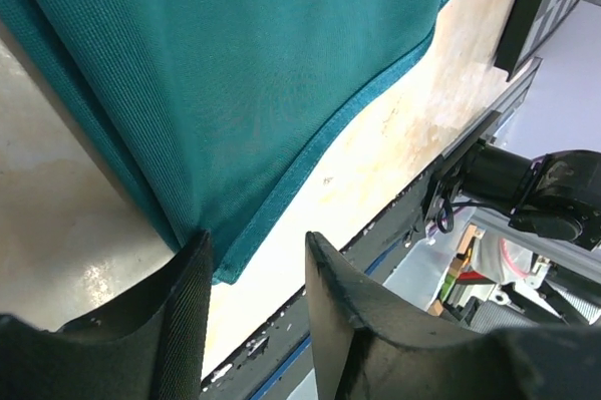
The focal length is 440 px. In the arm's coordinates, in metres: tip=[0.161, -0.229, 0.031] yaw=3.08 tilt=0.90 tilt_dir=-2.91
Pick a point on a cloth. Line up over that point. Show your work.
Cloth: at (215, 53)
Spot straight below the gripper: (222, 221)
Gap right in the picture ~ -0.001 m
Gap up in the picture ~ 0.062 m
Picture right, in the arm's axes = (cos(yaw), sin(yaw)) = (cos(3.08), sin(3.08)) = (-0.998, 0.062)
Picture up, in the arm's axes = (-sin(yaw), cos(yaw)) = (-0.062, -0.998)
Move = gap right * picture right + gap up * picture up = -0.001 * (-0.998, 0.062) + 0.062 * (-0.062, -0.998) = (-0.003, -0.062) m
Target = tip + move = (0.161, -0.229) + (-0.003, -0.062) = (0.158, -0.291) m
Length of the move = sqrt((-0.003)**2 + (-0.062)**2) = 0.062 m
Lined up before moving (within 0.02 m)? 0.062 >= 0.02, so no
